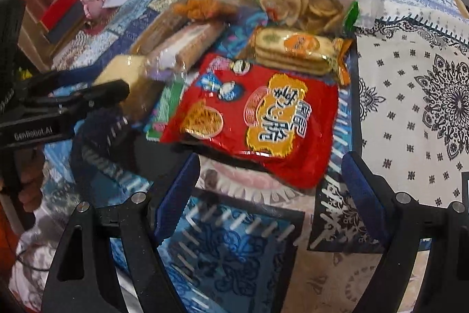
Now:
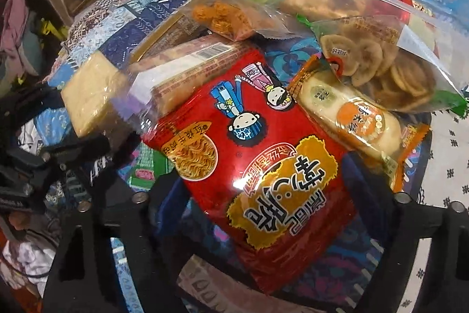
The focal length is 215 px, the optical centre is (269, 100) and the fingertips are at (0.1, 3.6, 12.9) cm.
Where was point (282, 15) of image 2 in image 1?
[235, 0]
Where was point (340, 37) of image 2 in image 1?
out of view
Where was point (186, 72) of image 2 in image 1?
[190, 43]
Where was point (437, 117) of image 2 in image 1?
[362, 38]
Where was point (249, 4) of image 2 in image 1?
out of view
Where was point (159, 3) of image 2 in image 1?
[140, 19]
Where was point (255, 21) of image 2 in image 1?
[218, 3]
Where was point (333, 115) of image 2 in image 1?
[280, 45]
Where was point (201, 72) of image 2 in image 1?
[198, 41]
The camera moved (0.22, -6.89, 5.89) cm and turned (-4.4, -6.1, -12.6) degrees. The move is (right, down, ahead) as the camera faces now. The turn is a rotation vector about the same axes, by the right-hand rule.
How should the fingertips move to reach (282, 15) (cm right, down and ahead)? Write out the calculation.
Match in image 1: (235, 0)
Lens distortion: too large to triangulate
Depth by eye ≈ 17.2 cm
Right of the camera ≈ 1.1 cm
Down from the camera ≈ -7.2 cm
From the fingertips = (right, down, depth) - fingertips = (1.1, -7.2, 17.2) - (0.1, 3.6, 12.9) = (1.0, -10.8, 4.3) cm
Would closing now pinch that exact spot? no
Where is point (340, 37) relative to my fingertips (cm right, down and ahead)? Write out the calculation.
Match in image 1: out of view, so can't triangulate
Depth by eye ≈ 11.8 cm
Right of the camera ≈ 4.2 cm
Down from the camera ≈ -3.7 cm
From the fingertips = (right, down, depth) - fingertips = (4.2, -3.7, 11.8) - (0.1, 3.6, 12.9) = (4.1, -7.3, -1.1) cm
Would closing now pinch that exact spot? no
